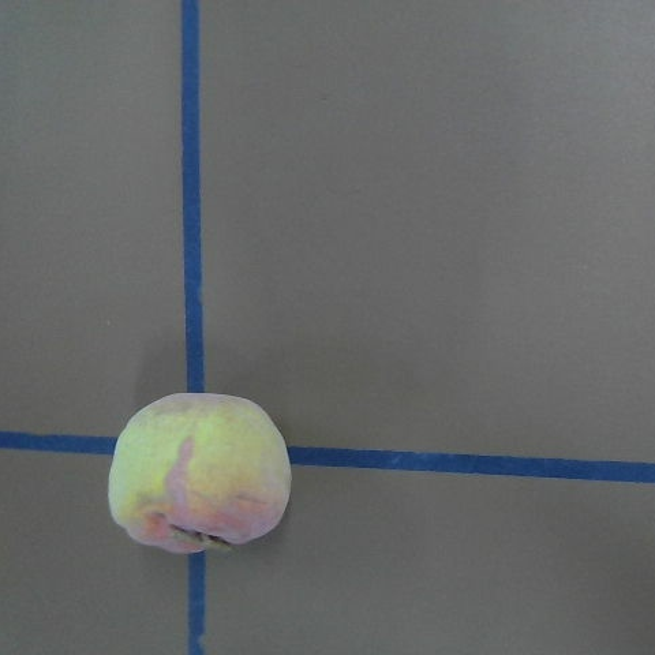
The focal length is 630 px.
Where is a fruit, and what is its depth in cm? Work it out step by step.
Position in the image: (199, 470)
Edges: (109, 472), (289, 472)
Size in the image = 289 − 109 = 180 px
Actual size ≈ 8.1 cm
Distance = focal length × actual size ÷ size in the image = 630 × 8.1 ÷ 180 = 28.4 cm
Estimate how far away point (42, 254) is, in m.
0.353
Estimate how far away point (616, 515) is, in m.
0.310
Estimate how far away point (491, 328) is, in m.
0.317
